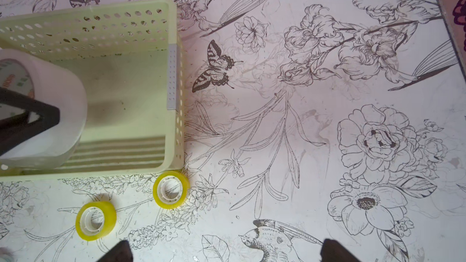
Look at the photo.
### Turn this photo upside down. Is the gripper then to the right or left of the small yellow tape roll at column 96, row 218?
Left

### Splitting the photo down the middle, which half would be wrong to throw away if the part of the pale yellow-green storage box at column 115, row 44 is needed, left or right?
Left

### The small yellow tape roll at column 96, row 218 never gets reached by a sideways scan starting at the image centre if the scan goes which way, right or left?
Right

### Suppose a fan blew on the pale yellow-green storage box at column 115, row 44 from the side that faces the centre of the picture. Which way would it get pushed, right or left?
Left

